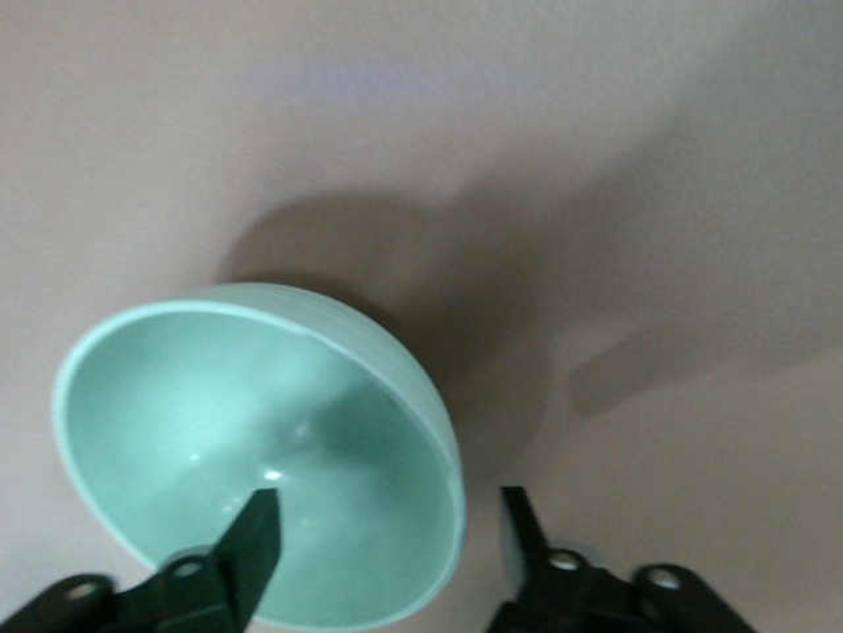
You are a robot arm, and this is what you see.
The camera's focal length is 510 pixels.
> What is the two-direction offset between the gripper axis and the sage green bowl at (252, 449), in centimeters?
6.0 cm to the left and 0.1 cm up.
> How far ahead along the tool axis is the sage green bowl from the TCP, in centimeters?
4.6 cm.
